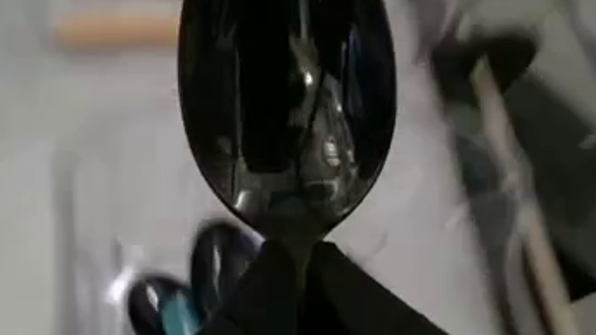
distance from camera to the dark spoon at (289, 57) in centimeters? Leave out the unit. 11.4
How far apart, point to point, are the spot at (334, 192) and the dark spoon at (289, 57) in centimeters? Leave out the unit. 2.9
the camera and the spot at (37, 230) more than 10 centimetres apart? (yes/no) yes
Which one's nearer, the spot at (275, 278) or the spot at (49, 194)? spot at (275, 278)
